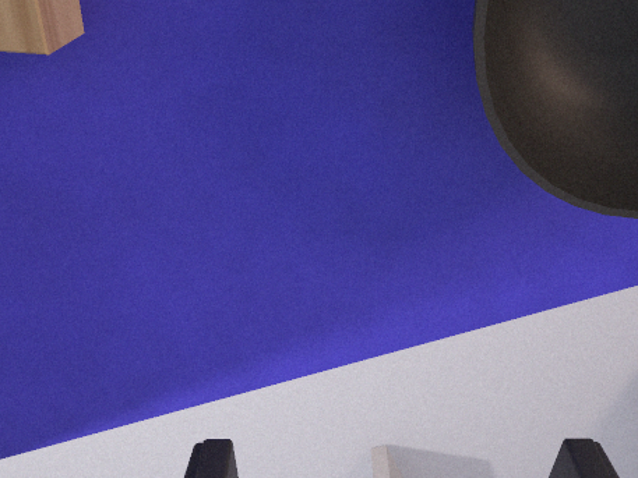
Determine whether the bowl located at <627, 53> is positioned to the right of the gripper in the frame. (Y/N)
Y
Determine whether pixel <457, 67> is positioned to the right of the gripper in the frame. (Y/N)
Y
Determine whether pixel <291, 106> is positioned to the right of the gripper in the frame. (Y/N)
N
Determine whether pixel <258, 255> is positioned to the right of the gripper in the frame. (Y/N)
N
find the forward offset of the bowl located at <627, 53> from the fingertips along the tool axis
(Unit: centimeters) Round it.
15
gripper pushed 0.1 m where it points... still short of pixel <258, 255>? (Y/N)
Y
